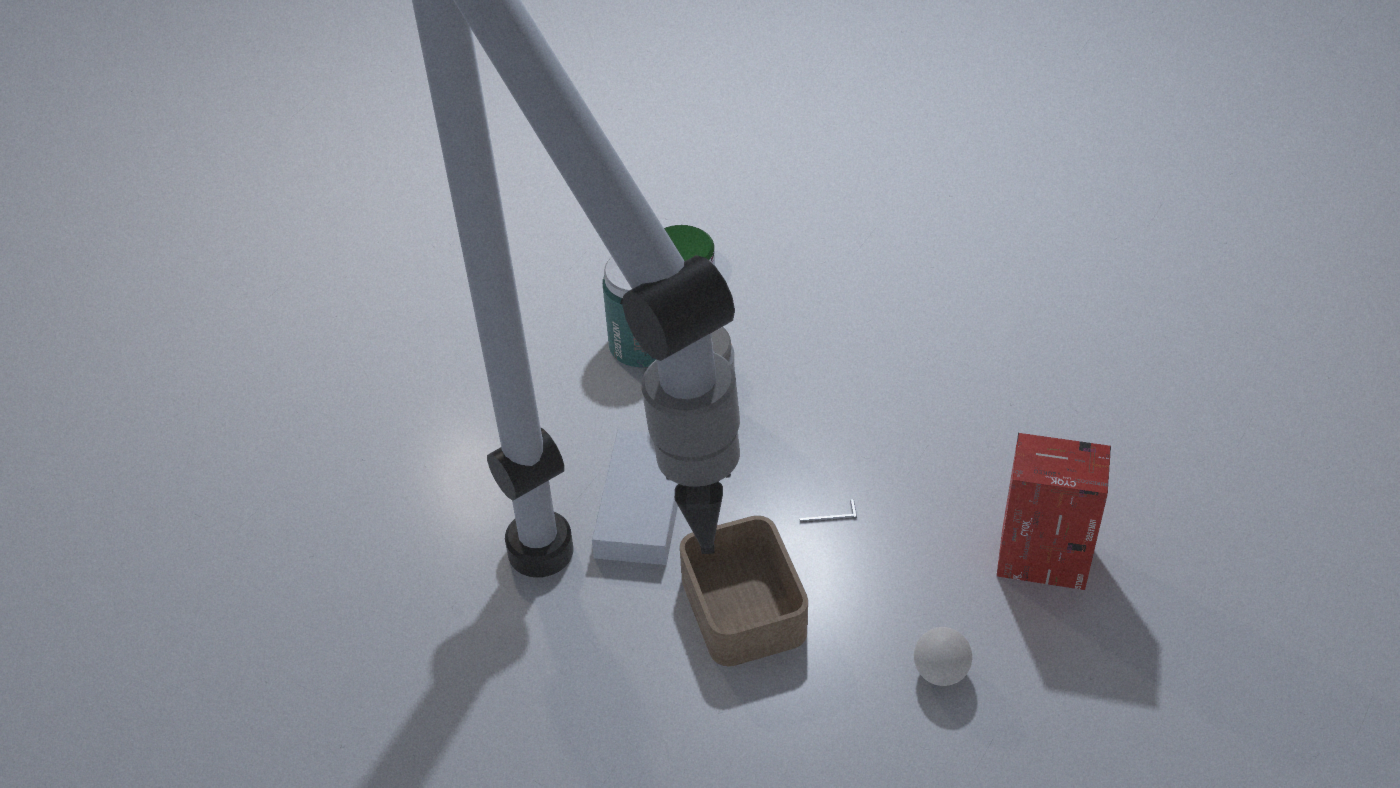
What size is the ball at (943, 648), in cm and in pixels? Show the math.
Real span ~ 5.5 cm
Opposite edges: (943, 627), (943, 685)
Apparent span = 685 - 627 = 58 px
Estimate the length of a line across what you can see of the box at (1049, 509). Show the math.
Real span ~ 9.2 cm
Opposite edges: (1006, 503), (1101, 518)
Apparent span = sqrt((1101 - 1006)**2 + (518 - 503)**2) = 96 px
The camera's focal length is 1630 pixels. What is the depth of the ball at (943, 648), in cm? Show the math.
Depth = focal length * real span / apparent span = 1630 * 5.5 / 58 = 154.6 cm
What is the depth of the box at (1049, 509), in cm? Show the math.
Depth = focal length * real span / apparent span = 1630 * 9.2 / 96 = 156.2 cm
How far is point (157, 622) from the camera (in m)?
1.69
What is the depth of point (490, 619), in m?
1.68
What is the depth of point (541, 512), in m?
1.65
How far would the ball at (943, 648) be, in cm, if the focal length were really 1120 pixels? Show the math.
Depth = focal length * real span / apparent span = 1120 * 5.5 / 58 = 106.2 cm
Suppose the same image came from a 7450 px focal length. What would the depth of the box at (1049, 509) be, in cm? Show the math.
Depth = focal length * real span / apparent span = 7450 * 9.2 / 96 = 714.0 cm
